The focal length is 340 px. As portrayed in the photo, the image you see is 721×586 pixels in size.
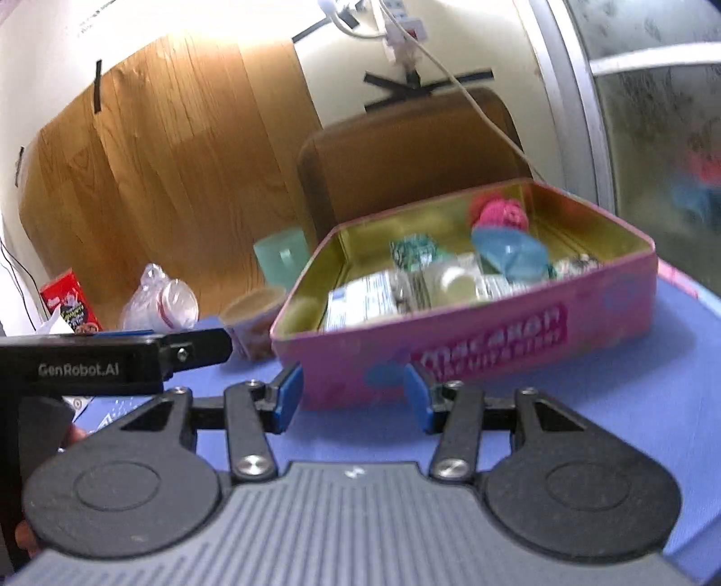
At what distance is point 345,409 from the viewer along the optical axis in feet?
0.817

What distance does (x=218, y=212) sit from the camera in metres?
0.519

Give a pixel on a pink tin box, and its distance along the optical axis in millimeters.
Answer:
(473,343), 193 millimeters

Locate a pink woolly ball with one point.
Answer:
(503, 212)

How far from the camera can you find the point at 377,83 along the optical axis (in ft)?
1.386

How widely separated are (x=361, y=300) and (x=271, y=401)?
0.231 meters

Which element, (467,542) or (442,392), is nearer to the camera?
(467,542)

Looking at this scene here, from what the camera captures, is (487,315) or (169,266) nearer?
(487,315)

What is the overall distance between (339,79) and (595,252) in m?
0.412

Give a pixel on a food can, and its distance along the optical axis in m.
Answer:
(253, 316), 0.318 m

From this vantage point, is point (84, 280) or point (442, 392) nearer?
point (442, 392)

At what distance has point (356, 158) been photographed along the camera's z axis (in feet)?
1.496

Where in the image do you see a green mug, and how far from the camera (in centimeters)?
(282, 262), 42.5 centimeters

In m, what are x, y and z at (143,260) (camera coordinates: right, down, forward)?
(-0.415, -0.068, 0.557)

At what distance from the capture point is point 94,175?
0.475 m

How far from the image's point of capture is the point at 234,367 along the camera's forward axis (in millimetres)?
356

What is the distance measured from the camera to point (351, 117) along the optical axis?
0.448m

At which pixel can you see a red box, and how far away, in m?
(70, 304), 0.459 m

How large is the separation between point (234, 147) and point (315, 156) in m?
0.137

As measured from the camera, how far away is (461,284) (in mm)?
236

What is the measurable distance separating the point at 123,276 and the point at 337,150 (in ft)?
1.638

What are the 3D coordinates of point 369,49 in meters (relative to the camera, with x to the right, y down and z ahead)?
(0.017, -0.363, 0.400)

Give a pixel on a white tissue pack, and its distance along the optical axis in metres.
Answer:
[361,300], 0.323 metres
